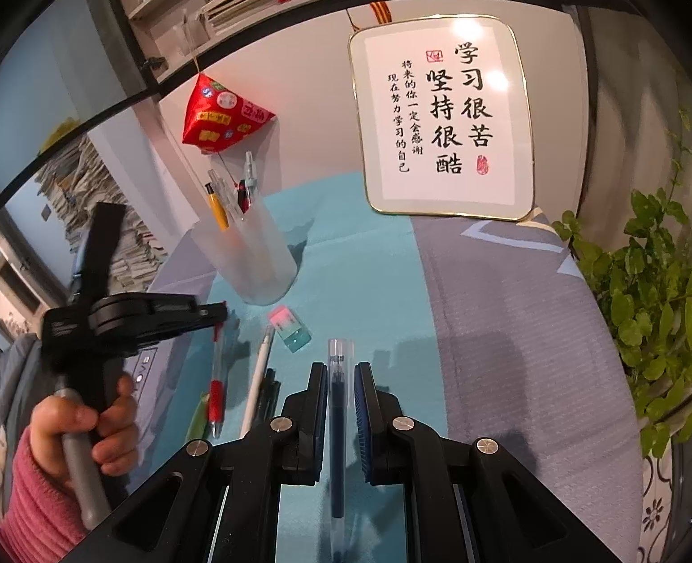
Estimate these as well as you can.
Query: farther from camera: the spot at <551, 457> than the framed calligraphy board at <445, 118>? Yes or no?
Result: no
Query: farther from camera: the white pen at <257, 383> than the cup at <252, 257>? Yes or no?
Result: no
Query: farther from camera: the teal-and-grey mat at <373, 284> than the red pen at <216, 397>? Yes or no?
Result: yes
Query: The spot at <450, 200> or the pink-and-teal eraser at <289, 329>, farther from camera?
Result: the spot at <450, 200>
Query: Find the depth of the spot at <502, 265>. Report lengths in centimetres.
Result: approx. 22 centimetres
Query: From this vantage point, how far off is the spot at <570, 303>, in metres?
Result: approx. 0.17 metres
